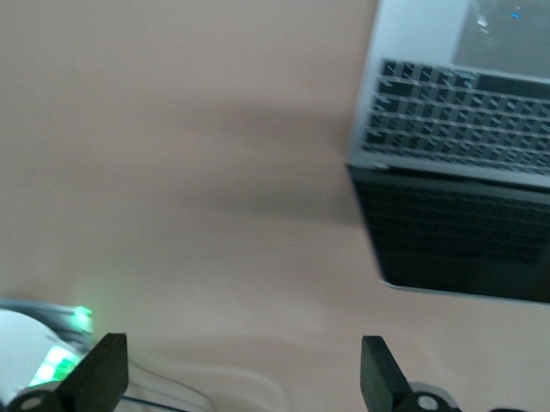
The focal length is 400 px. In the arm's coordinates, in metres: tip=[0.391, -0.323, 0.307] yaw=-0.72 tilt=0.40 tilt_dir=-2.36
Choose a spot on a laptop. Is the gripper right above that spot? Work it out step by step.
Laptop: pixel (471, 157)
Going straight down, the gripper lands at: (268, 117)
Error right in the image ≈ 0.229 m
Error up in the image ≈ -0.049 m
Image right, in the arm's axes = (cos(yaw), sin(yaw)) = (cos(-0.72), sin(-0.72)) = (0.752, -0.659)
Image up, in the arm's axes = (-sin(yaw), cos(yaw)) = (0.659, 0.752)
Move = error right × image right + error up × image up = 0.229 × (0.752, -0.659) + (-0.049) × (0.659, 0.752) = (0.140, -0.188) m
Goal = tip + move = (0.391, -0.323) + (0.140, -0.188) = (0.531, -0.511) m
Length of the move = √(0.140² + (-0.188)²) = 0.234 m
Lined up (within 0.02 m)? 0.234 ≥ 0.02, so no
